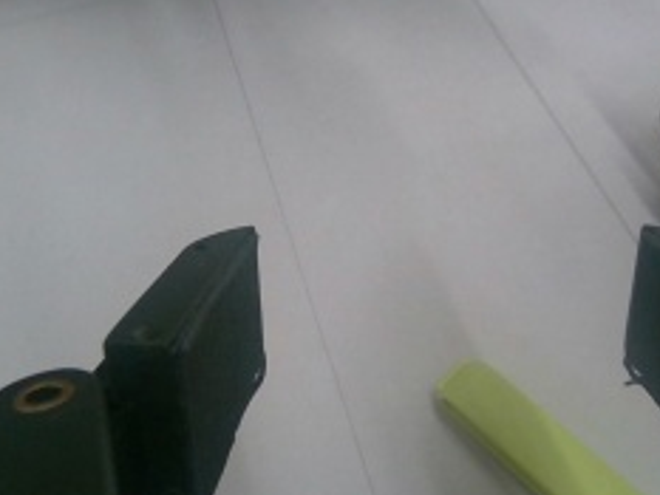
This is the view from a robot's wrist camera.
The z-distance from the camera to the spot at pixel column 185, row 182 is 19.4 centimetres.
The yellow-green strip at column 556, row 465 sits 12.9 centimetres from the camera.
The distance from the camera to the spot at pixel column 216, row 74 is 21.7 centimetres.
